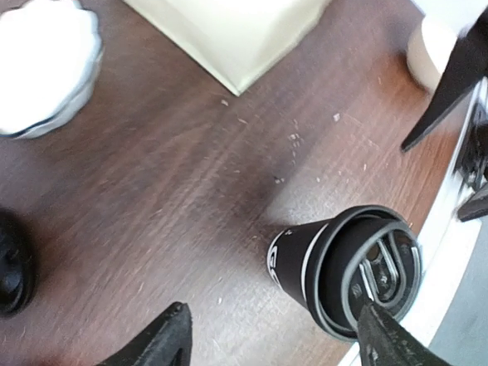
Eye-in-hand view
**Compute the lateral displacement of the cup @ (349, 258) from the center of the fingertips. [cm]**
3.8 cm to the right

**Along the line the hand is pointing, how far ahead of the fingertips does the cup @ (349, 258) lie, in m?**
about 0.044 m

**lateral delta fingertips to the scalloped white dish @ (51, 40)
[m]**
0.196 m to the left

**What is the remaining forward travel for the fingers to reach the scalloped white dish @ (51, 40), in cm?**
about 13.8 cm

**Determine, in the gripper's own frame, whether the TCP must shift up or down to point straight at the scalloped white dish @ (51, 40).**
up

